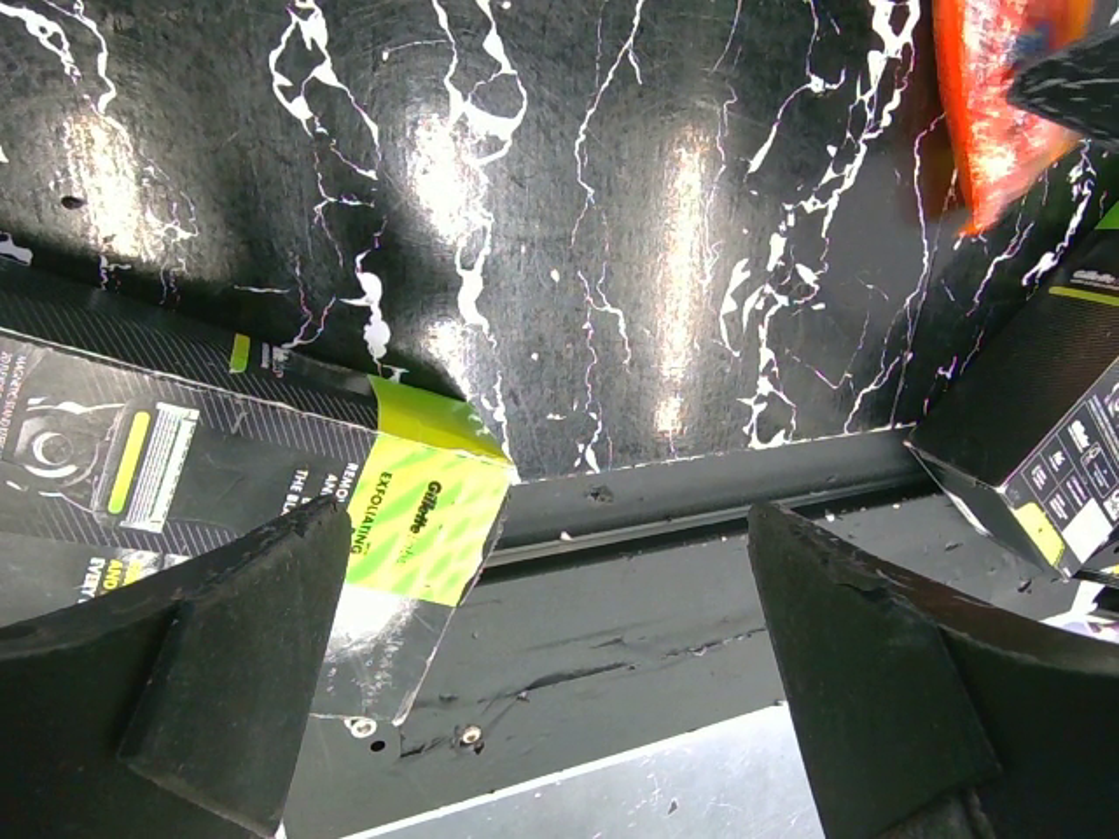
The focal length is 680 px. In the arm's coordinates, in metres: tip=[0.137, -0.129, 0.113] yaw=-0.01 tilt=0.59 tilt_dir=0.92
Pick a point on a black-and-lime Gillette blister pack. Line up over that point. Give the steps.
Black-and-lime Gillette blister pack: at (161, 432)
Spot straight below the gripper: (445, 369)
Error right in the picture ≈ -0.081 m
Error up in the picture ≈ 0.009 m (measured parallel to the ground, though from here the point appears below the landing spot)
Picture right, in the arm's axes = (cos(yaw), sin(yaw)) = (cos(-0.01), sin(-0.01)) = (1.000, -0.010)
Picture up, in the arm's axes = (-sin(yaw), cos(yaw)) = (0.010, 1.000)
Move = error right × picture right + error up × picture up = -0.081 × (1.000, -0.010) + 0.009 × (0.010, 1.000) = (-0.081, 0.010) m
New position = tip + move = (0.137, -0.129) + (-0.081, 0.010) = (0.056, -0.119) m
Distance to move = √((-0.081)² + 0.010²) = 0.082 m
Lined up before the move (within 0.02 m)? 0.082 ≥ 0.02, so no
